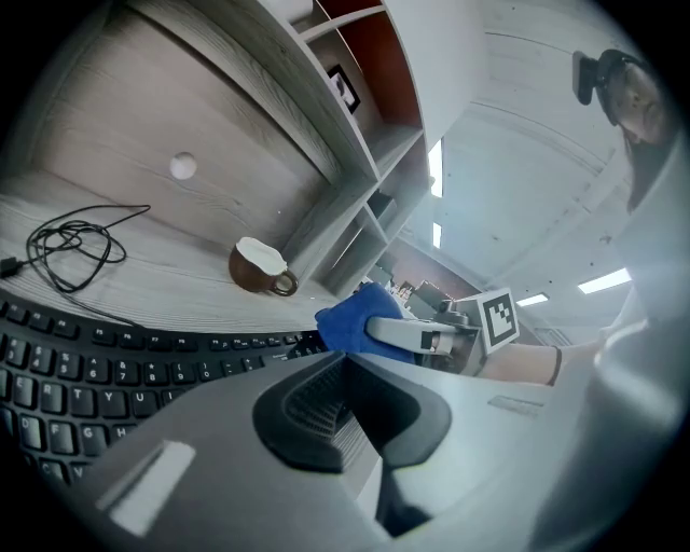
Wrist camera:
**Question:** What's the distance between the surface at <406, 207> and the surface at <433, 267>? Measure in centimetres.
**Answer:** ~518.7 cm

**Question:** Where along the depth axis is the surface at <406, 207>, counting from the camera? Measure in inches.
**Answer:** Depth: 22.5 in.

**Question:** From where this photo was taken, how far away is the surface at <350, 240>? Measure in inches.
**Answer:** The surface at <350, 240> sits about 25.3 in away.

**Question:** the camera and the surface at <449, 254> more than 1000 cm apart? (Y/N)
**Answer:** N

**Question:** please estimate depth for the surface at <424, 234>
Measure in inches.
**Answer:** 180.1 in.

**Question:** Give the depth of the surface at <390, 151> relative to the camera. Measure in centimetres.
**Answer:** Maybe 35.1 cm.

